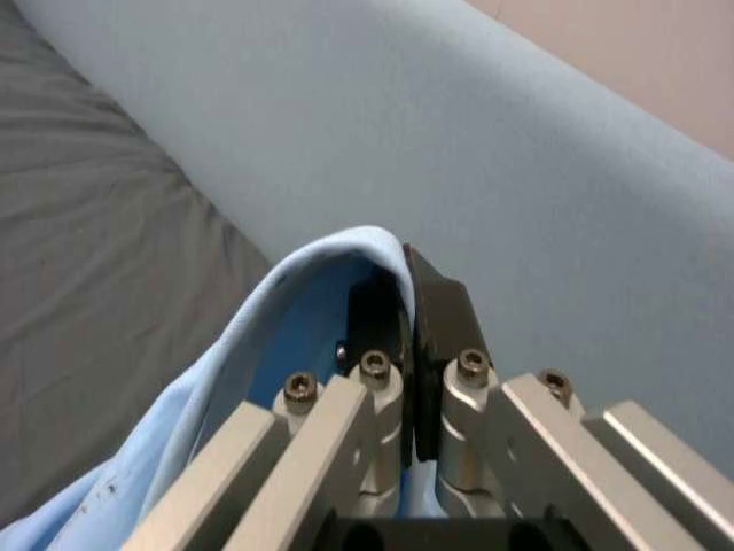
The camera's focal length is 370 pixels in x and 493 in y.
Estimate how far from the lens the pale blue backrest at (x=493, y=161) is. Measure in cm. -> Looks like 45.0 cm.
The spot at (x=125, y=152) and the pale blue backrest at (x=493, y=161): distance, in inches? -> Straight line: 23.0 in.
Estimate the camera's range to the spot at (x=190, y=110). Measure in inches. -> Somewhere near 25.8 in.
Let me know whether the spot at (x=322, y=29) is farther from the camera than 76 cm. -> no
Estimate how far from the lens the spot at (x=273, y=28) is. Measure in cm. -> I'd estimate 54.8 cm.
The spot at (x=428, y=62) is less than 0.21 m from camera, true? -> no
